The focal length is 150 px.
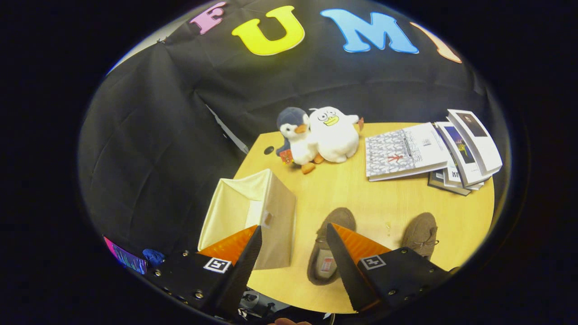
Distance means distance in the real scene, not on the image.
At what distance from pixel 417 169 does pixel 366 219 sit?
20.7 cm

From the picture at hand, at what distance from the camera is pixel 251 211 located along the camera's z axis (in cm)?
51.2

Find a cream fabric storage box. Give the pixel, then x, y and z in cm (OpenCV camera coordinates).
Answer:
(253,216), at (-14.6, 20.0, 49.5)

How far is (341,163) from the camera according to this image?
49.6cm

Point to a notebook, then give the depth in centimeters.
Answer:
[404,151], 33.7 centimeters

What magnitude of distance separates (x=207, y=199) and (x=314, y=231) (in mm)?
919

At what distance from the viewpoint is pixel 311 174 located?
0.520 metres

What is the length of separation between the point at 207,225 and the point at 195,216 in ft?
2.536

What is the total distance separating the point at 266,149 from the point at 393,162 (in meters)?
0.587

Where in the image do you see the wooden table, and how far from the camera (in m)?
(361,194), 0.393 m

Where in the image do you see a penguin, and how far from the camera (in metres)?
(295, 138), 0.447 metres

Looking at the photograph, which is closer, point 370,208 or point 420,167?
point 420,167

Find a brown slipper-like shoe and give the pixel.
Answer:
(324, 246)

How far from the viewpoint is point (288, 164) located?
60.5 cm

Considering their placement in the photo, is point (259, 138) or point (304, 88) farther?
point (259, 138)

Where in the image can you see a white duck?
(334, 133)

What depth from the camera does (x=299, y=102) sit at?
2.148ft

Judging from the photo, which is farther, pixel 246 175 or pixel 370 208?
pixel 246 175

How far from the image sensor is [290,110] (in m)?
0.404

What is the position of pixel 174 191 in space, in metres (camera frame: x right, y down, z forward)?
(-0.796, 0.175, 0.751)

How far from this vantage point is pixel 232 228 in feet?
1.361

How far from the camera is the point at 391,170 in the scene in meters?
0.336

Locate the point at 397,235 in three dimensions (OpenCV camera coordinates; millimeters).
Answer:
(261, 193, 268)
